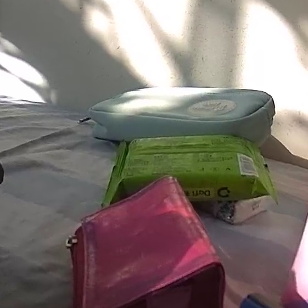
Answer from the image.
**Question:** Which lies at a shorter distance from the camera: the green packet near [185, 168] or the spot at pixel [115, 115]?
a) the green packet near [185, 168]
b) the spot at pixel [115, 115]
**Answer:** a

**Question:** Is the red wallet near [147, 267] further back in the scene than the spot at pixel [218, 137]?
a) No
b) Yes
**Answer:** a

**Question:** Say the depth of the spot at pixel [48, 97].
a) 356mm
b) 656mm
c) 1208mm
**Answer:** b

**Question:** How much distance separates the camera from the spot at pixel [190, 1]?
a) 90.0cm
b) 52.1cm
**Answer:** b

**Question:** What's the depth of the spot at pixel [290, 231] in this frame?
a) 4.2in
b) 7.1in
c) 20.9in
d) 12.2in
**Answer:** d

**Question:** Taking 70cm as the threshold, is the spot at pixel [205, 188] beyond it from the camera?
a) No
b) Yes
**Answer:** a

